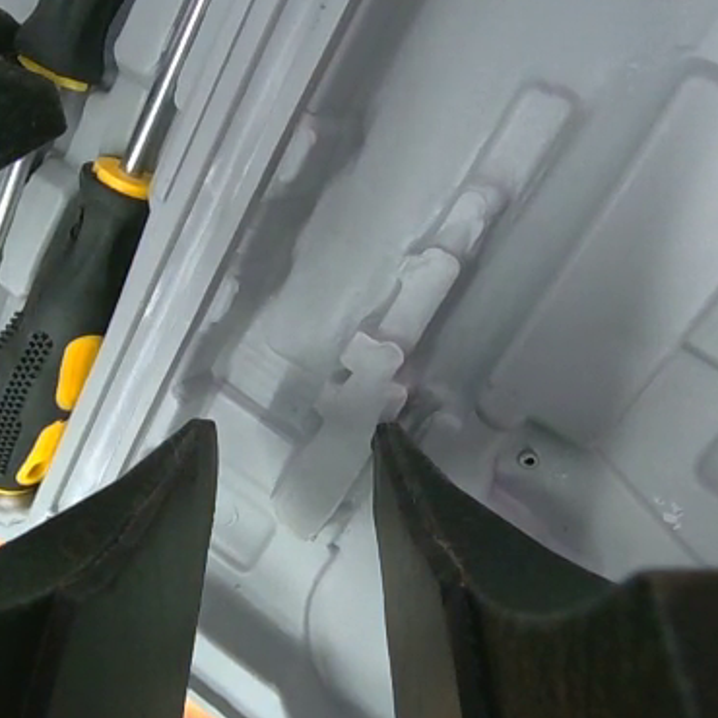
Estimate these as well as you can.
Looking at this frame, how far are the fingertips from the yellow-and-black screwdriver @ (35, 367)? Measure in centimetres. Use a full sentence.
The straight-line distance between the gripper tips and the yellow-and-black screwdriver @ (35, 367) is 6.0 cm.
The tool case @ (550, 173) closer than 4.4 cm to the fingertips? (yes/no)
no
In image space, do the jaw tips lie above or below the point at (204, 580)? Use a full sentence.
In the photo, the jaw tips are above the point at (204, 580).
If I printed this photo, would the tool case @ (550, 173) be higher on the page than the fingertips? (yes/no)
Yes.
